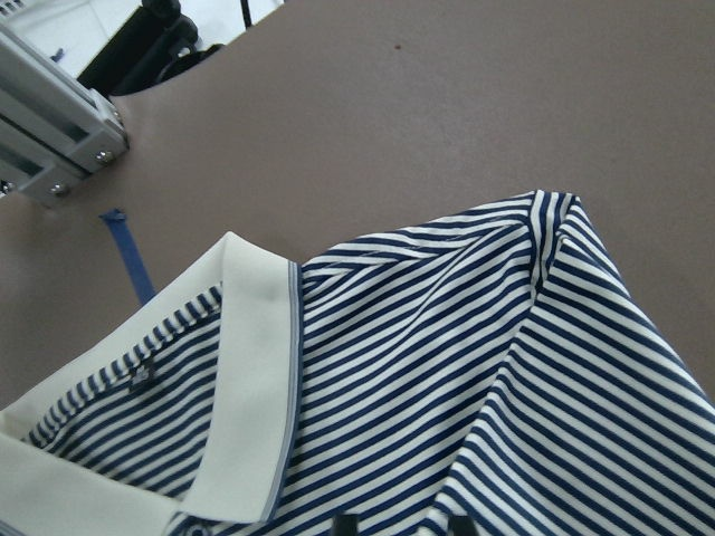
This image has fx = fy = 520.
Query: What's the camera's distance to the spot at x=343, y=497 (cm)? No need to be exact. Spell it out.
Result: Twenty-two centimetres.
Query: What's the camera's distance to the spot at x=350, y=212 (cm)? No need to be exact. Spell it out.
Result: Twenty-six centimetres.
Query: What's the camera's distance to the spot at x=314, y=489 (cm)? No need to be exact. Spell it out.
Result: Twenty-two centimetres.
Query: What's the camera's distance to the spot at x=113, y=160 (cm)? No need to be exact. Spell it out.
Result: Thirty-one centimetres.
Query: What's the camera's distance to the spot at x=403, y=510 (cm)? No need to be exact. Spell it out.
Result: Twenty-one centimetres.
Query: What's the camera's distance to the spot at x=699, y=184 (cm)? No need to be exact. Spell it out.
Result: Twenty-two centimetres.
Query: From this vantage point, how far off is the spot at x=594, y=154 (cm)? No need to be exact. Spell it out.
Result: Twenty-four centimetres.
Query: In three-dimensional space, how far apart are the spot at x=699, y=184 and the spot at x=343, y=497 (cm)? No need to be exact. Spell it out.
Result: Twenty centimetres.
